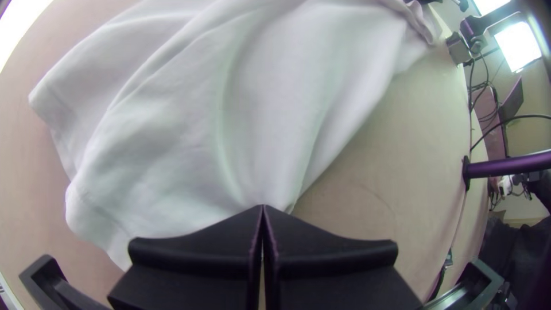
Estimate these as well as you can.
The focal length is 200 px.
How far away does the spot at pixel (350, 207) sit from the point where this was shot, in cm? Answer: 13.7 cm.
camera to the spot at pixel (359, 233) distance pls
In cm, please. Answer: 13.7 cm.
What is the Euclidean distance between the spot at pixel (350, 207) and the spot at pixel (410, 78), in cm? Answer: 18.5 cm.
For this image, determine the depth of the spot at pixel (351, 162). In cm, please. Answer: 14.2 cm.
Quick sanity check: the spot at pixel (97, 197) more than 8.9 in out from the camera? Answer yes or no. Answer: No.
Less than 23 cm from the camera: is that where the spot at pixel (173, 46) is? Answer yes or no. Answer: Yes.
